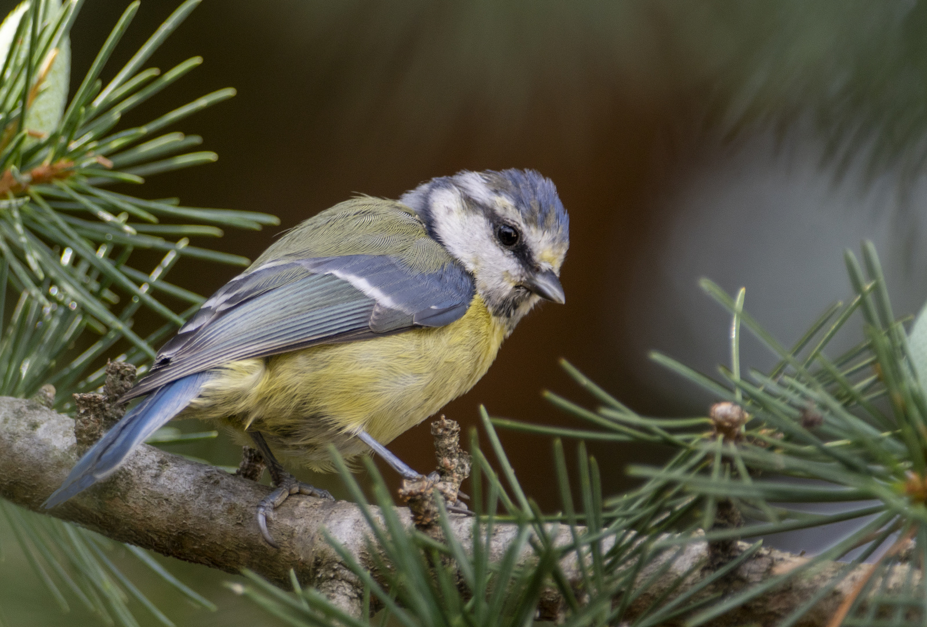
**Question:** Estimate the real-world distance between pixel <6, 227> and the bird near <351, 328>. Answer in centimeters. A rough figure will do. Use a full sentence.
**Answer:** The Euclidean distance from pixel <6, 227> to the bird near <351, 328> measures 6 centimeters.

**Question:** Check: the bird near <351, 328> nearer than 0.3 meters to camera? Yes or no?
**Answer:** Yes

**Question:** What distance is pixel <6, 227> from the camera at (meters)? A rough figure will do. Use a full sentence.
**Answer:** From where the picture was taken, pixel <6, 227> is about 0.17 meters away.

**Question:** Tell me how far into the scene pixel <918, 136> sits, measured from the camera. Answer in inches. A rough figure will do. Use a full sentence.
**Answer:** Measured from the camera, pixel <918, 136> is 7 inches away.

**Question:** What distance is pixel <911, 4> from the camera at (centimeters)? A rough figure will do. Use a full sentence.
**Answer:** From where the picture was taken, pixel <911, 4> is about 18 centimeters away.

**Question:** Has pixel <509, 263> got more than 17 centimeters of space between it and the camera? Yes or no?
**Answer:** Yes

